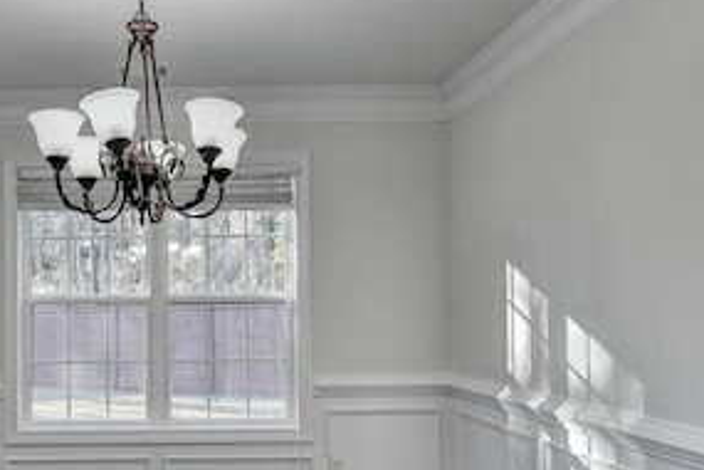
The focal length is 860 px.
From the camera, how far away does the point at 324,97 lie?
495 centimetres

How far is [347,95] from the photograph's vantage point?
496 centimetres

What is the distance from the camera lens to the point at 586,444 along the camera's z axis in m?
3.48

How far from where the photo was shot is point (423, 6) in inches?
148

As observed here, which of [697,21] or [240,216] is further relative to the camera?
[240,216]

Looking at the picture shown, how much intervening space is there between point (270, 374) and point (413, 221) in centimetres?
119

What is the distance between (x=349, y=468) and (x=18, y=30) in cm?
290

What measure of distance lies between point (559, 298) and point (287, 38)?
5.43 feet

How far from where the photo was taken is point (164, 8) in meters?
3.54

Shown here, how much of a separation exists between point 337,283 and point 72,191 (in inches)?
63.0

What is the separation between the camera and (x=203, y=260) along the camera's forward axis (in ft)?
16.2

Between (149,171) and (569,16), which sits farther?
(569,16)

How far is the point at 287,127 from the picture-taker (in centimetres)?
496

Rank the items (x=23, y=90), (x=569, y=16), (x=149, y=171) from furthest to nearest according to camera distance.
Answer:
(x=23, y=90), (x=569, y=16), (x=149, y=171)

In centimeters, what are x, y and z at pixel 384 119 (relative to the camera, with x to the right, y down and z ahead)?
(16, -64, 505)

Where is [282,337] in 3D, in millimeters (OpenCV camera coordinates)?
(-406, 595, 4956)

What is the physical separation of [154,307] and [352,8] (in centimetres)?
206

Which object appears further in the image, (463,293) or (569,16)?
(463,293)

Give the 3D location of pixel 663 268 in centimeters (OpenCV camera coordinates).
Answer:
(100, 12, 306)

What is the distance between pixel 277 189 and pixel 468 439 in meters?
1.73

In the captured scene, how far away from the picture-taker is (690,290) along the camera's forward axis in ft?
9.55

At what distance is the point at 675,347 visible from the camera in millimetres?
2975

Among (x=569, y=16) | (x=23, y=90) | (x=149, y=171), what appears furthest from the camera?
(x=23, y=90)
